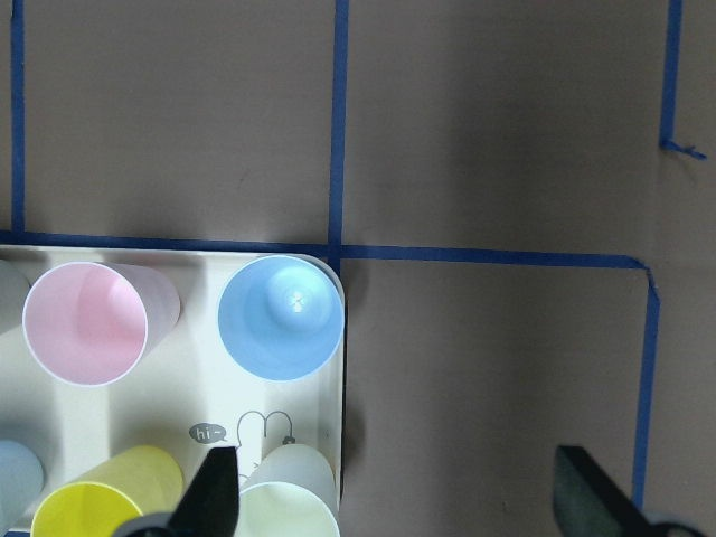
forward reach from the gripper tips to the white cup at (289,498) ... 22.5 centimetres
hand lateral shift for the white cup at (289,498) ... 6.9 centimetres to the left
